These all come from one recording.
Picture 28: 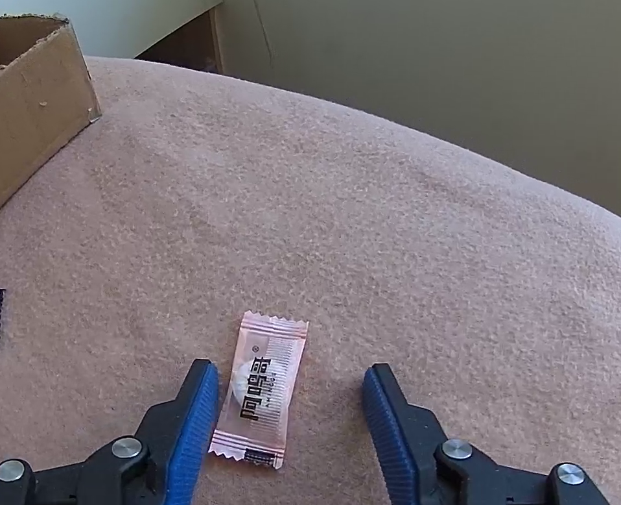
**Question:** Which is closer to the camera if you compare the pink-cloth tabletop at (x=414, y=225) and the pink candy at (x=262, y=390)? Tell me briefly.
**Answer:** That would be the pink candy.

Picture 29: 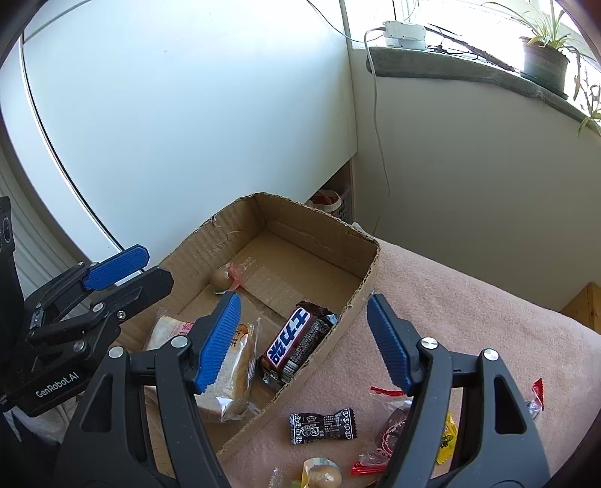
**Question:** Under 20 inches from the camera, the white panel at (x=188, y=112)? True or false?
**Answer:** true

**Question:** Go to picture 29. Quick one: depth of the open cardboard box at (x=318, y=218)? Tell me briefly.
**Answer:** Roughly 8.5 inches from the viewpoint.

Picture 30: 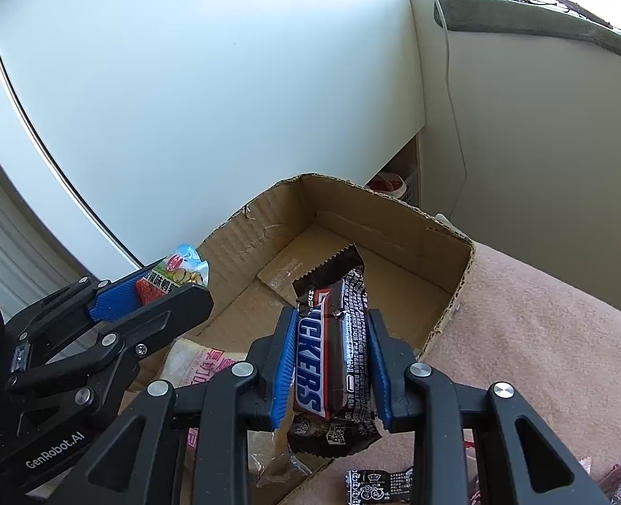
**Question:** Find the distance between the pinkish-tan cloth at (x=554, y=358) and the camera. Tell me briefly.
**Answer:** 5.1 inches or so.

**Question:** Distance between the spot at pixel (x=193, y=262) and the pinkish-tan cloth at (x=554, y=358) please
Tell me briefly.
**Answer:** Approximately 9.2 inches.

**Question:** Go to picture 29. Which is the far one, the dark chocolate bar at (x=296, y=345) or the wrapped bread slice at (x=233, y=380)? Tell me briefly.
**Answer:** The dark chocolate bar, I'd say.

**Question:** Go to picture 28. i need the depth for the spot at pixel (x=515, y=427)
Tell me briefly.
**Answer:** About 4.5 inches.

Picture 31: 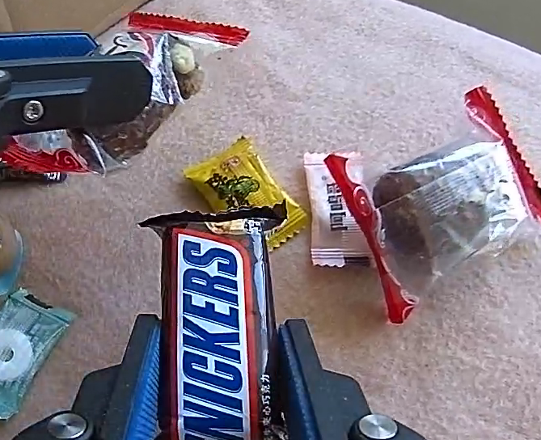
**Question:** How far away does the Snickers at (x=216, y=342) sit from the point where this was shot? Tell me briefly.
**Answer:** Somewhere near 4.2 inches.

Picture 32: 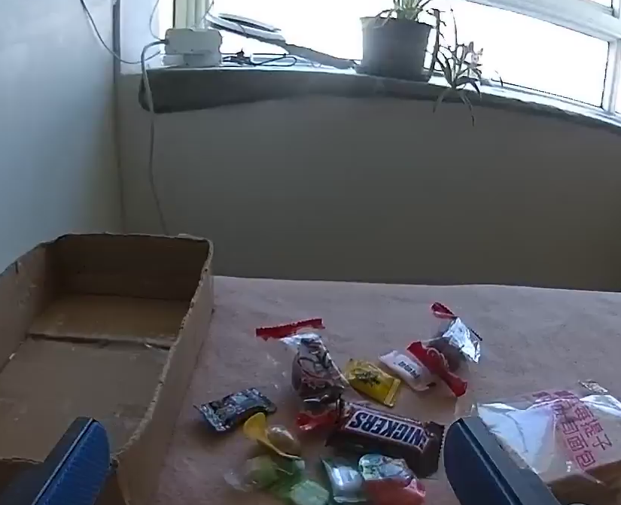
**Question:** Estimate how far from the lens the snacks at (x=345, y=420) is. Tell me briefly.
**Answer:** I'd estimate 10.6 inches.

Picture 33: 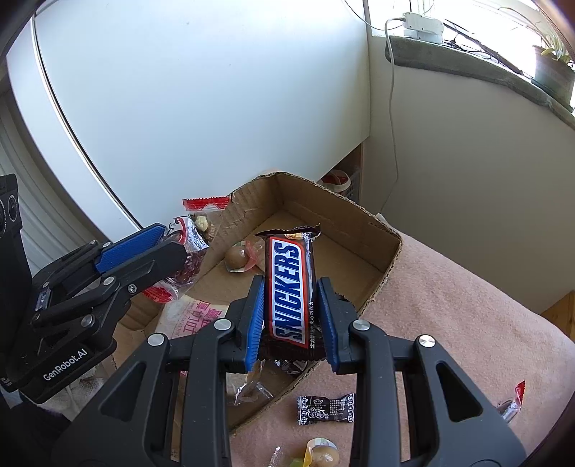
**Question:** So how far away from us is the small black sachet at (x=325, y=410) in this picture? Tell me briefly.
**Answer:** I'd say 5.1 inches.

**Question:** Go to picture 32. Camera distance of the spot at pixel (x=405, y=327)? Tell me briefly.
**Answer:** About 16.1 inches.

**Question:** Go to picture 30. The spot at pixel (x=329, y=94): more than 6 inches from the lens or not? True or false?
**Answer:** true

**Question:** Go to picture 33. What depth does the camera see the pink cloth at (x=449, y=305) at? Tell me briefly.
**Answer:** Roughly 6.6 inches.

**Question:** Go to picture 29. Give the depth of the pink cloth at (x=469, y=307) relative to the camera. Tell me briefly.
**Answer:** It's 7.0 inches away.

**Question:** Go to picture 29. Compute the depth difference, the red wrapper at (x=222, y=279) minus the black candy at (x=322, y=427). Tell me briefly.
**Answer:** 4.0 inches more distance.

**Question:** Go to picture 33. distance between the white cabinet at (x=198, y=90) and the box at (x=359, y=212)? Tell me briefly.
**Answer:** I get 9.2 inches.

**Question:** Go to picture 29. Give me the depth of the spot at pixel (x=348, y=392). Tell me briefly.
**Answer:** Close to 6.1 inches.

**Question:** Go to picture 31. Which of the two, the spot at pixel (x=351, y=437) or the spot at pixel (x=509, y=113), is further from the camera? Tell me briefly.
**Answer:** The farther one is the spot at pixel (x=509, y=113).

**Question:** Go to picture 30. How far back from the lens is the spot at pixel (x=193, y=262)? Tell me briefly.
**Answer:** 4.9 inches, roughly.

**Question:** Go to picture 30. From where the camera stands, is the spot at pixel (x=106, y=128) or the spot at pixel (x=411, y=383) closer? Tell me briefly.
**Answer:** The spot at pixel (x=411, y=383) is nearer.

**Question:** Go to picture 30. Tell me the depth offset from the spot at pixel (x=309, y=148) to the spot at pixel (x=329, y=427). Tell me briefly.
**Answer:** Something like -11.1 inches.

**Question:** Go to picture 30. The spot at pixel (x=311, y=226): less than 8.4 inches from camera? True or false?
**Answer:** false

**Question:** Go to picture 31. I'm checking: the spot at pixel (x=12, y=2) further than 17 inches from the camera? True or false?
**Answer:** false

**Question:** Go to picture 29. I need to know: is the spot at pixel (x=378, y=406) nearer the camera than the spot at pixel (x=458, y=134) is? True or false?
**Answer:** true

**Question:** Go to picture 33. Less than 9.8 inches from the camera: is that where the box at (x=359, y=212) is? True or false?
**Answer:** true

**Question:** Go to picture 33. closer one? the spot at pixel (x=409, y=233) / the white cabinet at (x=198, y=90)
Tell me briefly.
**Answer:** The closer one is the white cabinet at (x=198, y=90).

